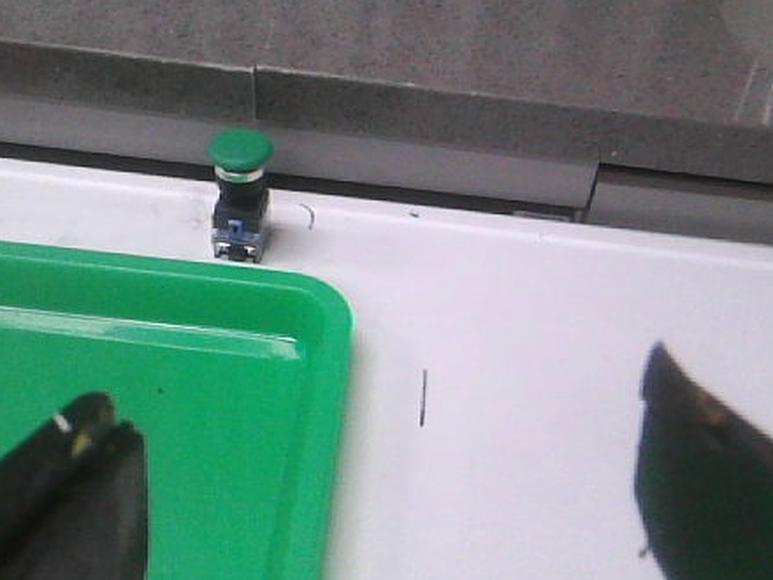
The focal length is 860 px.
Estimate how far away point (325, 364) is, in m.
0.44
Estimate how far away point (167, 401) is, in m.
0.44
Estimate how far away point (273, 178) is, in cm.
60.4
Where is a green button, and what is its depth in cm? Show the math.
Position in the image: (241, 152)
Opposite edges: (209, 150), (273, 150)
Apparent size = 273 - 209 = 64 px
Physical size ≈ 3.6 cm
Distance = focal length · physical size / apparent size = 860 · 3.6 / 64 = 48.4 cm
